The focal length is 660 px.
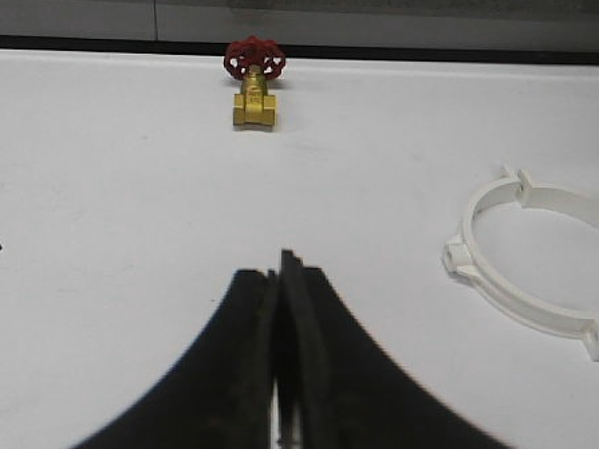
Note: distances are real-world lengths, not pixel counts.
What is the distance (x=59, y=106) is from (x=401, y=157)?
27.6 cm

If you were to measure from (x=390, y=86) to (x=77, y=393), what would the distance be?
0.363m

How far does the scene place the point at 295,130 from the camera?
0.524 metres

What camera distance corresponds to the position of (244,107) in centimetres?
50.7

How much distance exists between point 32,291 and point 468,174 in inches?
12.57

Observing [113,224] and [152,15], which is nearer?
[113,224]

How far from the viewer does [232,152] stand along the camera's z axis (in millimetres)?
501

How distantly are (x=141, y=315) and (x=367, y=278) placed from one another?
14.4 cm

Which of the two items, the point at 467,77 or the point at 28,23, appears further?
the point at 467,77

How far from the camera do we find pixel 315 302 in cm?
11.0

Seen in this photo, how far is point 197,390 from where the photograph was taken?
0.081m

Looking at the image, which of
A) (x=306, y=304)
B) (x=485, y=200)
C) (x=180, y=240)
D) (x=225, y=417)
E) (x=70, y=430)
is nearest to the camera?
(x=225, y=417)

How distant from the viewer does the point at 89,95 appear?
20.89 inches

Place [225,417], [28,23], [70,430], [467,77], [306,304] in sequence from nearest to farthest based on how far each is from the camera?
[225,417] < [306,304] < [70,430] < [28,23] < [467,77]

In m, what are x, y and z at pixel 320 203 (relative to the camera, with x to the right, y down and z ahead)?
(0.015, -0.015, 0.473)

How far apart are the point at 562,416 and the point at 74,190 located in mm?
336

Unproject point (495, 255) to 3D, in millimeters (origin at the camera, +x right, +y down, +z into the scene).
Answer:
(132, 20, 454)

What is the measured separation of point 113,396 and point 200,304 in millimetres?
73

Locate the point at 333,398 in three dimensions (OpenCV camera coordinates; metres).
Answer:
(0.004, 0.020, 0.079)

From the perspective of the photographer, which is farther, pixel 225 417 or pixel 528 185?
pixel 528 185

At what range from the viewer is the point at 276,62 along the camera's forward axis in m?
0.547

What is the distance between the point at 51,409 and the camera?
13.85 inches

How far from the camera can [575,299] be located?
43.6cm
